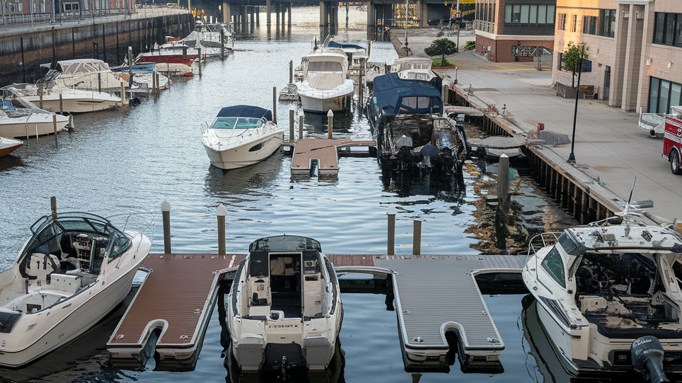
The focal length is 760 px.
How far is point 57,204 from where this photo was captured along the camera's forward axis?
1038 inches

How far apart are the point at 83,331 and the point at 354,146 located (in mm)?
21560

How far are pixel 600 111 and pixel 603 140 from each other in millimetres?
8247

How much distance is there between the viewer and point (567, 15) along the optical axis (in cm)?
5016

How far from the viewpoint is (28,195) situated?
27.6 m

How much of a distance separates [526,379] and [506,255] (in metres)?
6.28

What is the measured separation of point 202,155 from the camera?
117ft

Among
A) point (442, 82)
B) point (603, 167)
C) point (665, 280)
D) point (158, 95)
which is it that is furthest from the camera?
point (158, 95)

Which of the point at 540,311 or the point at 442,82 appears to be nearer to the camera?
the point at 540,311

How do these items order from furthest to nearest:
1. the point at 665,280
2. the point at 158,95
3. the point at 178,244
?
the point at 158,95 → the point at 178,244 → the point at 665,280

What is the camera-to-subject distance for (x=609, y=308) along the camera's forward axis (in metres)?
15.2

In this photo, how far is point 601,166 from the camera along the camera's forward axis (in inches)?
1060

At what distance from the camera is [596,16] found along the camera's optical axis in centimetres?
4384

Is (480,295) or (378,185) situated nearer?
(480,295)

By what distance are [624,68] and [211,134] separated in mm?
22404

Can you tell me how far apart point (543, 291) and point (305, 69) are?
118 ft

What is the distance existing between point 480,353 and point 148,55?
62169 millimetres

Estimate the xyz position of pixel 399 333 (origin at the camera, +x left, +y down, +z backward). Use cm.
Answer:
(-128, 311, -1681)

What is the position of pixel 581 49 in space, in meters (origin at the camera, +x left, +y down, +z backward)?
(-13.37, -7.88, -42.53)

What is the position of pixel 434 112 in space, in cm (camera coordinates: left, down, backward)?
(-404, -340, -3282)

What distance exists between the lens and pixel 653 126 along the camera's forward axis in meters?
32.1

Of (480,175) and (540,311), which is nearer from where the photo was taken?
(540,311)

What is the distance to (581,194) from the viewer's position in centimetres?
2465
